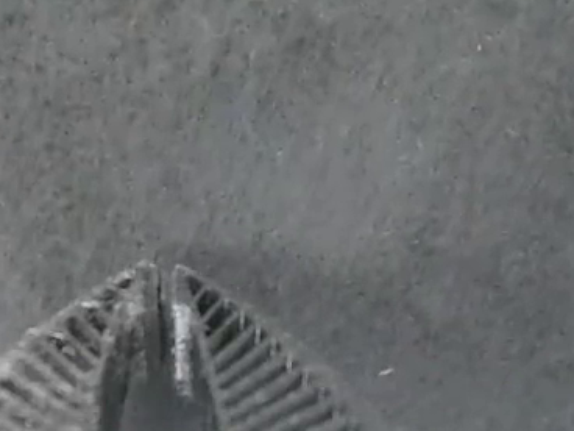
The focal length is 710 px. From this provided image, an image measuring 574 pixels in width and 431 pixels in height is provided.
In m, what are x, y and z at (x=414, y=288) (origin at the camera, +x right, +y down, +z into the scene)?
(0.024, 0.014, 0.142)

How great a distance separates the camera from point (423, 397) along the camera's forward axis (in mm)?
142

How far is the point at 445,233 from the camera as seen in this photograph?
144mm

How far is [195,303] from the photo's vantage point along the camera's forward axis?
0.373ft

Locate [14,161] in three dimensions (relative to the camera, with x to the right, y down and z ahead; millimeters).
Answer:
(-49, -10, 124)

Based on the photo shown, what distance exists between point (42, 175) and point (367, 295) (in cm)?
6.6

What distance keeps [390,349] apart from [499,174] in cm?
4.1

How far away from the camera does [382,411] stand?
0.141 meters

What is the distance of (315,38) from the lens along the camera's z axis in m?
0.138

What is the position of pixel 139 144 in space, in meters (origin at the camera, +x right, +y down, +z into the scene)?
(-0.027, -0.013, 0.130)

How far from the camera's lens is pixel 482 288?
0.477ft

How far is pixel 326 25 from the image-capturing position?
0.454 feet

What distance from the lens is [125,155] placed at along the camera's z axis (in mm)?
129

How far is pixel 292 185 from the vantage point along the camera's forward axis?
0.137 meters

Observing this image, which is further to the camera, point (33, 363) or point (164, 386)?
point (164, 386)

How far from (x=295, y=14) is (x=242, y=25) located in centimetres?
1.1

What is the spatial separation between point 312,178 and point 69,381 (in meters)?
0.063

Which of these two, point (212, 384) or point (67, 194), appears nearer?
point (212, 384)

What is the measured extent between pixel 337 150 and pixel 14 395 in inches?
2.97

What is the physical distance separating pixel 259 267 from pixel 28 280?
0.043 meters

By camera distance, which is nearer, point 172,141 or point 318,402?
point 318,402
